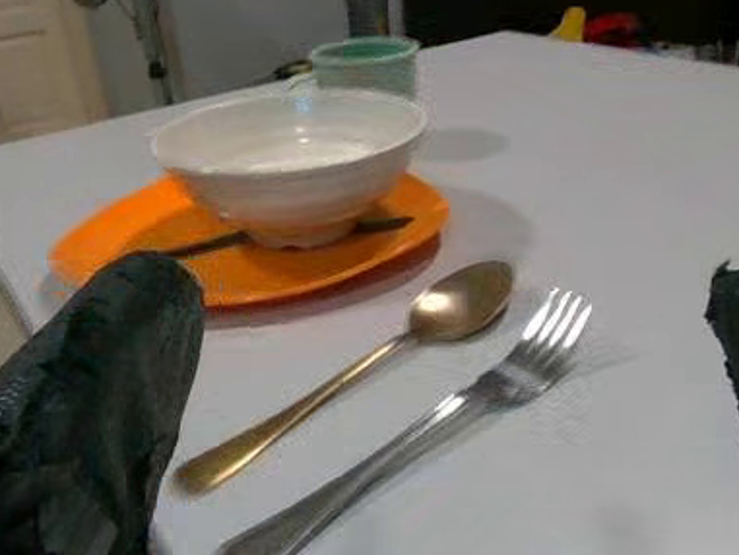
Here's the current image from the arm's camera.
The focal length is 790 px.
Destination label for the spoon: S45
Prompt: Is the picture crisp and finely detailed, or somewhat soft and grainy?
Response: The picture is somewhat soft and grainy.

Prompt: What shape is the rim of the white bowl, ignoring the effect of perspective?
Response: Round

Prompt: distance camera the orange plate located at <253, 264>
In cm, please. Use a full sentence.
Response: The estimated depth of the orange plate located at <253, 264> from the camera is 45.2 centimeters.

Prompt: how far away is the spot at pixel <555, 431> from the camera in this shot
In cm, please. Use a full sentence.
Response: From the lens, the spot at pixel <555, 431> is about 31.2 centimeters away.

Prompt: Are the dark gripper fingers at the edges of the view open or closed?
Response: Open, spread wide apart

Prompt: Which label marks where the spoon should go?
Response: The spoon should go to S45.

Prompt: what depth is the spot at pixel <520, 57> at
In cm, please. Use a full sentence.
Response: The spot at pixel <520, 57> lies at roughly 89.1 centimeters from the camera.

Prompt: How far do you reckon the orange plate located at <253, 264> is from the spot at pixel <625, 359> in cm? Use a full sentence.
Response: The actual distance between the orange plate located at <253, 264> and the spot at pixel <625, 359> is close to 21.3 centimeters.

